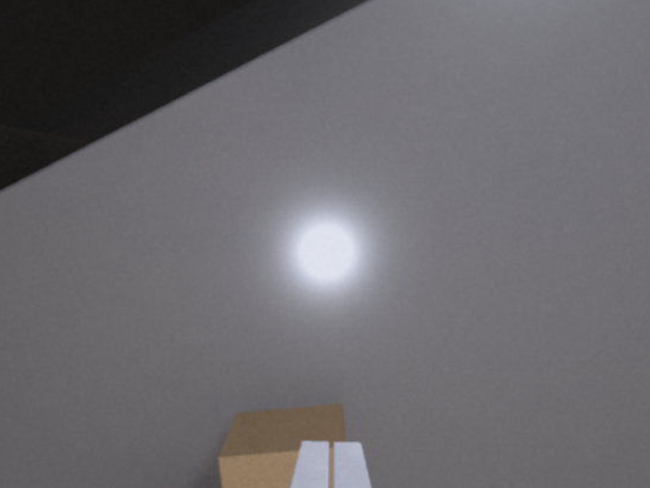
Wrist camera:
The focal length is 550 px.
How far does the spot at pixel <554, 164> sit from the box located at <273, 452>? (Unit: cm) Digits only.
21.0
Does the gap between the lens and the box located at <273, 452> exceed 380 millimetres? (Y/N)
N.
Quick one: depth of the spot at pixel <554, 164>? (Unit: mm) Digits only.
301
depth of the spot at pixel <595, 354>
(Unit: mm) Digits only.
311
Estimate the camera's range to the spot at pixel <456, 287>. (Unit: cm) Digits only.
30.9
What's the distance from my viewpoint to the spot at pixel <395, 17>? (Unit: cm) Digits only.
29.5
